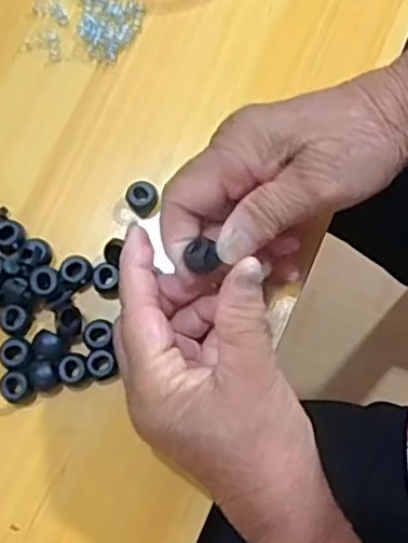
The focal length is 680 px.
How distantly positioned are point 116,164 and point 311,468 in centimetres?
20.7

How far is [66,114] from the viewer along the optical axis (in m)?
0.41

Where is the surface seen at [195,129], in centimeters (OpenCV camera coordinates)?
(-0.4, -8.2, 39.4)

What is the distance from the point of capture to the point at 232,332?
30.2cm

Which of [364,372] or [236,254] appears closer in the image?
[236,254]

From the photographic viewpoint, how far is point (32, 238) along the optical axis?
378 mm

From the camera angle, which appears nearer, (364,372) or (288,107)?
(288,107)

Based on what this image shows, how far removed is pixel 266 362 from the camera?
29.8 centimetres

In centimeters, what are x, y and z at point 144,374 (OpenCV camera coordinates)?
(-2.6, 4.6, 30.1)

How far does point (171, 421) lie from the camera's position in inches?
11.61

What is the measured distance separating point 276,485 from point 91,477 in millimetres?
117

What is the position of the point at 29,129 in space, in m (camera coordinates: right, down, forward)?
(-0.101, -0.083, 0.405)

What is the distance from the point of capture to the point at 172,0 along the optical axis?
416 millimetres

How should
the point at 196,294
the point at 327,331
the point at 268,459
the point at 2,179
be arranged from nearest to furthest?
the point at 268,459 < the point at 196,294 < the point at 2,179 < the point at 327,331

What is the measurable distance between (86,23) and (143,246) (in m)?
0.16

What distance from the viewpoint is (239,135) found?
30.8 centimetres

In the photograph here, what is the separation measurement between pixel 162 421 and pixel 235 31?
240 mm

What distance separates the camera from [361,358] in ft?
2.80

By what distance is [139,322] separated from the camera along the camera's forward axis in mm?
312

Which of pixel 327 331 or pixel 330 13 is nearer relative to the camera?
pixel 330 13

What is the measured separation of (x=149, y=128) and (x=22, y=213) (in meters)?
0.09

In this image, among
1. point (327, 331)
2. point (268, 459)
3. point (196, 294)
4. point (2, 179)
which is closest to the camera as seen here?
point (268, 459)

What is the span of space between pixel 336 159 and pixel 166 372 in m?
0.12
